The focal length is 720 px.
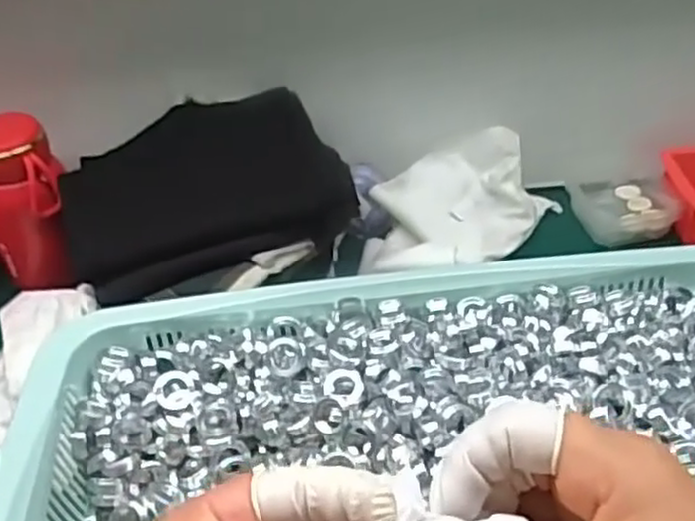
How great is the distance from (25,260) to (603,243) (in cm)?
48.7

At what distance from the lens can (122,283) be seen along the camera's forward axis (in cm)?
53.6

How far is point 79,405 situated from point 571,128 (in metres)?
0.646

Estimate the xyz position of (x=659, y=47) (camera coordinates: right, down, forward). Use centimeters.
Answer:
(32.5, -22.2, 75.1)

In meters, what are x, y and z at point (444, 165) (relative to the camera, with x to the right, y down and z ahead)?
(0.087, -0.085, 0.644)

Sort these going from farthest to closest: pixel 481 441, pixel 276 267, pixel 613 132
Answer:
pixel 613 132
pixel 276 267
pixel 481 441

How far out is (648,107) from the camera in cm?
78.0

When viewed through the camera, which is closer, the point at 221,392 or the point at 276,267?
the point at 221,392

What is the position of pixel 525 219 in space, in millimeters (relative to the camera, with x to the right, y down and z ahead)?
(152, -35, 617)

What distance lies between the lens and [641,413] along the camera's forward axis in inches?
14.22

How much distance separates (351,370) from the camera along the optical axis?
0.396 meters

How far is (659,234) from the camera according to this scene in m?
0.633

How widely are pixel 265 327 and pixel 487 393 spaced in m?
0.137

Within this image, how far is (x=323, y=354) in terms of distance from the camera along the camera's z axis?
40.3 cm

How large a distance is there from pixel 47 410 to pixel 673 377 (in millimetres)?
325

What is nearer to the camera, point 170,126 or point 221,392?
point 221,392

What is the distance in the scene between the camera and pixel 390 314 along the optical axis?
422mm

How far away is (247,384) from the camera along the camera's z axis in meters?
0.408

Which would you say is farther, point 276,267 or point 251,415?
point 276,267

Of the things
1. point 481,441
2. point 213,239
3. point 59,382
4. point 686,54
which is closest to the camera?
point 481,441

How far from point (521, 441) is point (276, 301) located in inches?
9.79

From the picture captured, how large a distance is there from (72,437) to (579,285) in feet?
0.999

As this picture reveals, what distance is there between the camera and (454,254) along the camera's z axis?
21.94 inches
